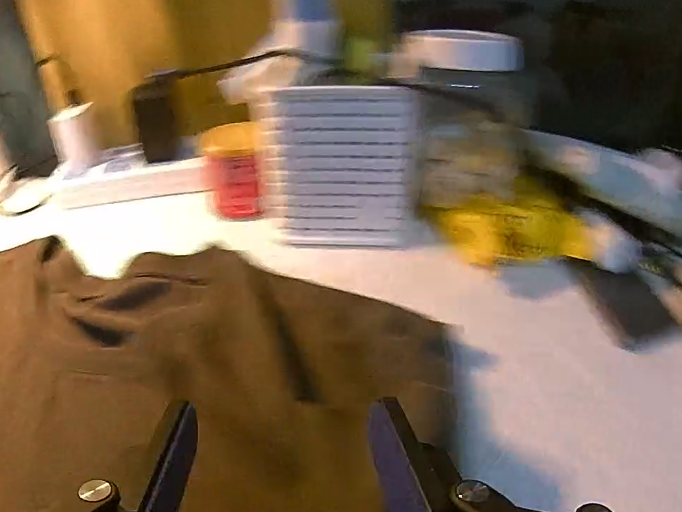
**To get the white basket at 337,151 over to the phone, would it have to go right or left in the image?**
Right

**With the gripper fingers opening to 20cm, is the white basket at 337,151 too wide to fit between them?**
No

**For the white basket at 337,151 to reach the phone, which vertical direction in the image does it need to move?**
Down

